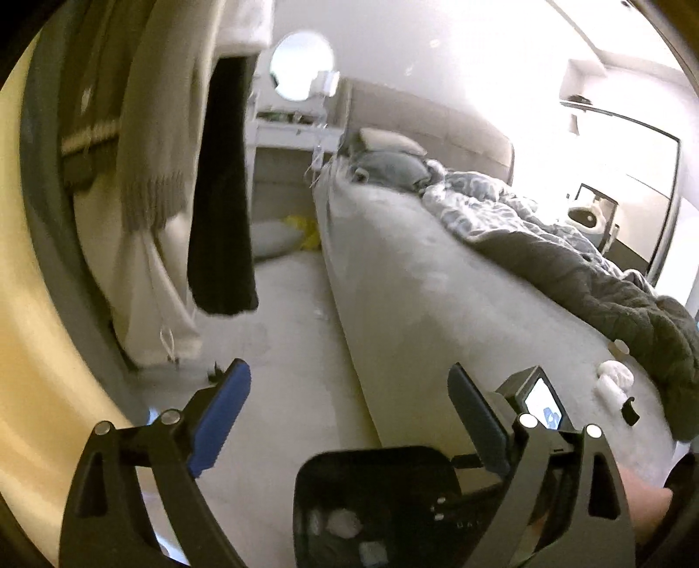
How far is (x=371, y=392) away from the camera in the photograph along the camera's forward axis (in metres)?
0.577

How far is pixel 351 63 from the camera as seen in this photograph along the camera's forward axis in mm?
1330

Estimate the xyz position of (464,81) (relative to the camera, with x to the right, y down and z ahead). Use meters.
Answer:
(0.922, -1.631, 1.488)

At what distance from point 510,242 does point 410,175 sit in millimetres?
768

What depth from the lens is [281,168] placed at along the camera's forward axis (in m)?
1.528

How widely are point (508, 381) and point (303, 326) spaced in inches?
31.66

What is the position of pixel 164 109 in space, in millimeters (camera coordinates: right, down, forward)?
(-158, -155, 153)

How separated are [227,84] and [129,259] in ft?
1.020

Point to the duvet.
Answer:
(590, 271)

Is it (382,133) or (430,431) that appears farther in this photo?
(382,133)

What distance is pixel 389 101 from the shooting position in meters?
1.423

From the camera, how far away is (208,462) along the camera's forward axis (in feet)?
0.211

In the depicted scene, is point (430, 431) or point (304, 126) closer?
point (430, 431)

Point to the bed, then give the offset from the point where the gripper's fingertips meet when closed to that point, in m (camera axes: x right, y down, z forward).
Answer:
(415, 284), offset (0.129, -0.043, 0.367)

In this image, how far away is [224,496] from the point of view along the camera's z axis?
40.9cm

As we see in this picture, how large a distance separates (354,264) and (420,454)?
0.574 metres

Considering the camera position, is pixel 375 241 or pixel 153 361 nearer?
pixel 153 361

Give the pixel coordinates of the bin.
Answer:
(376, 503)

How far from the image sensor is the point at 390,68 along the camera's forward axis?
4.554ft

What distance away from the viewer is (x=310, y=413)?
646 millimetres
